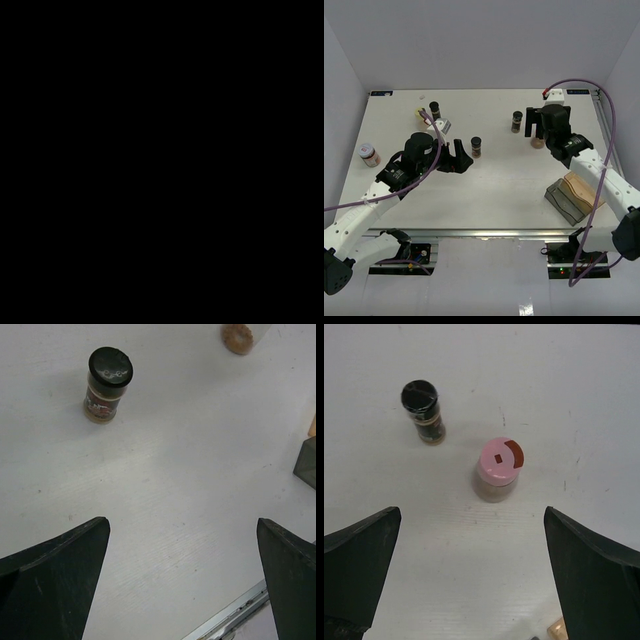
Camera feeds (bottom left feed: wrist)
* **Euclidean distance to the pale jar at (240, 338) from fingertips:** 15.6 in.
